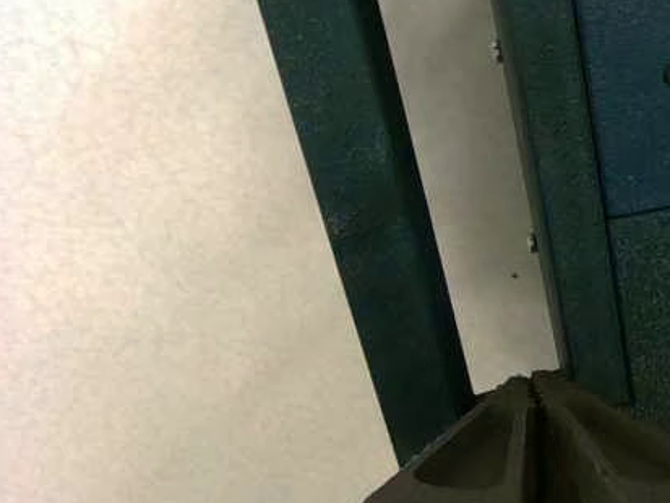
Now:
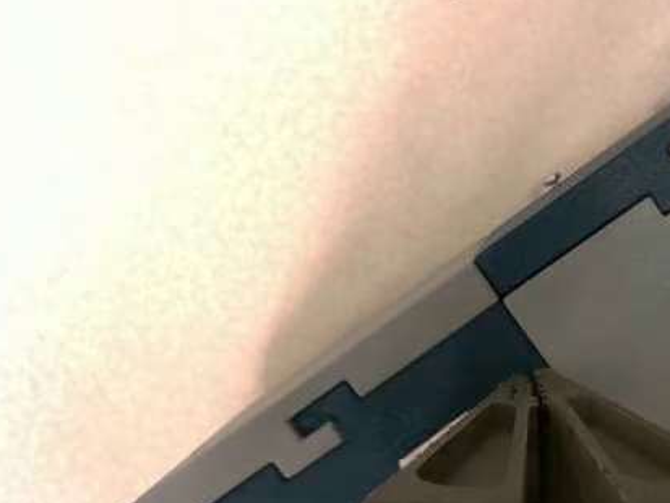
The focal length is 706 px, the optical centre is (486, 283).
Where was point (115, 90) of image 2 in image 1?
out of view
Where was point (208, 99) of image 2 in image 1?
out of view
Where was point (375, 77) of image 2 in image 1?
out of view
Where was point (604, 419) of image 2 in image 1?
on the gripper
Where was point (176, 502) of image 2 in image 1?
out of view
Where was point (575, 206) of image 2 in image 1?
out of view
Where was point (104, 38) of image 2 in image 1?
out of view
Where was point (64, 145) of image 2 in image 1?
out of view
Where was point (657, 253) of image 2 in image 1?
out of view
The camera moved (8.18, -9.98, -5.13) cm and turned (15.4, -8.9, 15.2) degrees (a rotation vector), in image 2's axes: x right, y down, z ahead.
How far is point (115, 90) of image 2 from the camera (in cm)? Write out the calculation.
Same point in image 1: out of view, so can't triangulate
Depth by eye: about 23.0 cm
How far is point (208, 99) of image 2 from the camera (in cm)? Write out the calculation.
Same point in image 1: out of view, so can't triangulate
Depth by eye: about 22.9 cm
